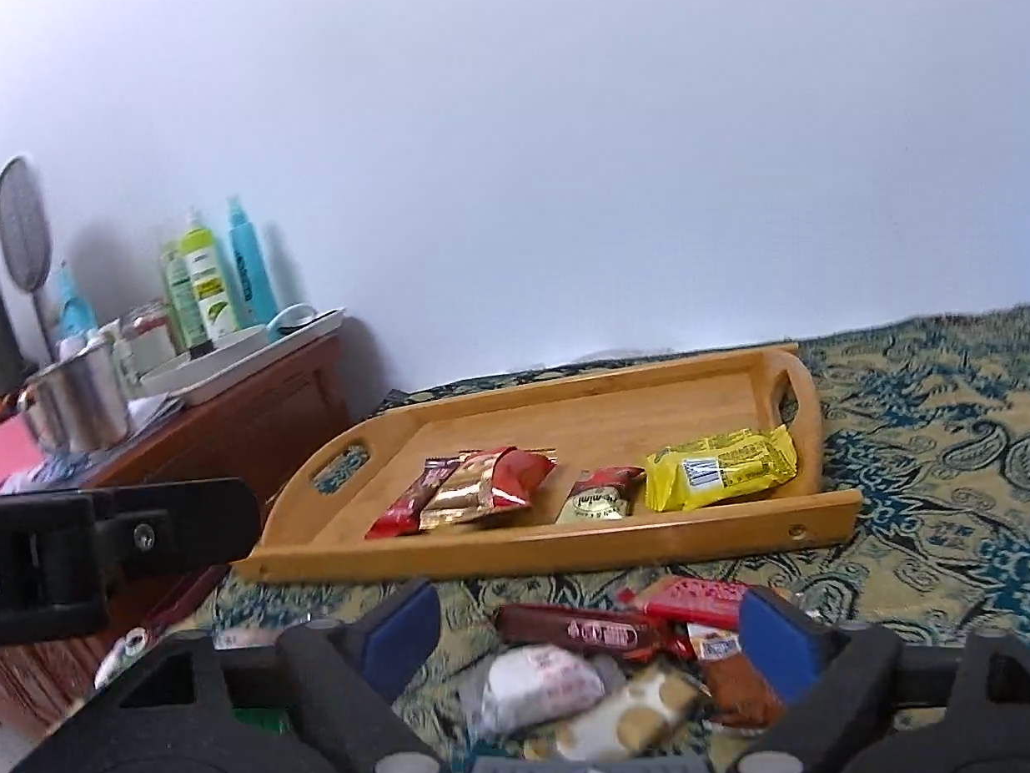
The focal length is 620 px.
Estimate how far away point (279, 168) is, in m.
0.718
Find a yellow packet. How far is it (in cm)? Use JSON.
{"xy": [735, 463], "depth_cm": 31.2}
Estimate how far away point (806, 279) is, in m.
0.662
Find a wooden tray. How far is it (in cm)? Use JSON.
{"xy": [610, 418], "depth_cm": 47.5}
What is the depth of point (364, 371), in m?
0.825
